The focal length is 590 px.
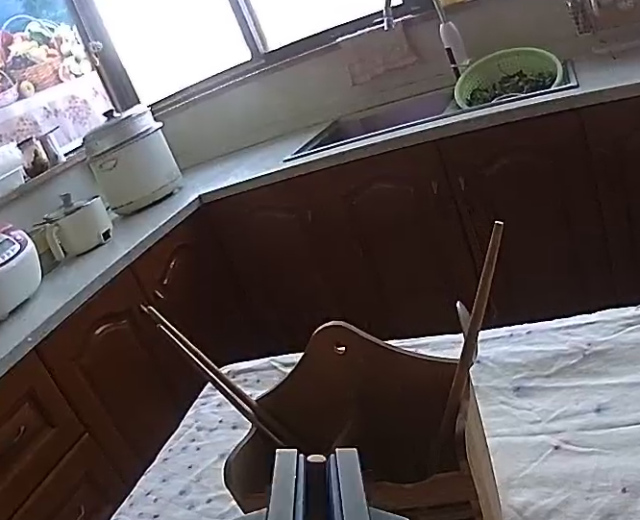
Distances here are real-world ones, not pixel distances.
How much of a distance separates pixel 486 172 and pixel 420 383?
1112mm

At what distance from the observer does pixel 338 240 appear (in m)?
1.597

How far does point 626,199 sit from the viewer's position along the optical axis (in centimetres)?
125.7

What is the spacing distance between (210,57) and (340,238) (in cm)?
115.4

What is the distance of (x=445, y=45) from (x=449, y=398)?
1542 millimetres

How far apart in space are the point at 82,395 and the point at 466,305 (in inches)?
38.98

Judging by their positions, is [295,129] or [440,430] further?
[295,129]

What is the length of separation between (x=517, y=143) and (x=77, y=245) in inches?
46.13

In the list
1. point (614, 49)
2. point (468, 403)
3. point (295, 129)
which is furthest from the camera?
point (295, 129)

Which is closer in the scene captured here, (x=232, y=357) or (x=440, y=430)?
(x=440, y=430)

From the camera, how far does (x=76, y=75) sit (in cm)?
224.5

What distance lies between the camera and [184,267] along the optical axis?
1.593 metres

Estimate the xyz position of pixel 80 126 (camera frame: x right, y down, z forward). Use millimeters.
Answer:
(-966, -558, 2232)

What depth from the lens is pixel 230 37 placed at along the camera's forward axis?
7.300ft

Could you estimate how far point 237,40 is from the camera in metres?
2.224

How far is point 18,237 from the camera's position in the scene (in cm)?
132.0

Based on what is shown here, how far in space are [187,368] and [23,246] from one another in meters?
0.540

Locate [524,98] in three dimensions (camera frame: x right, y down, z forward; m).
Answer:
(0.481, -0.388, 1.312)

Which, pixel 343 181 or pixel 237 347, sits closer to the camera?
pixel 343 181

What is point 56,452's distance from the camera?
1.116 meters

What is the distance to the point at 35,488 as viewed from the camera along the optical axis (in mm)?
1042

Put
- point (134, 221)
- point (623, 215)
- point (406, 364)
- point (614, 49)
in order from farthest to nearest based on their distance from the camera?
point (134, 221) > point (614, 49) > point (623, 215) > point (406, 364)

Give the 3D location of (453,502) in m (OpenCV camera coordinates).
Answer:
(0.074, 0.131, 0.299)
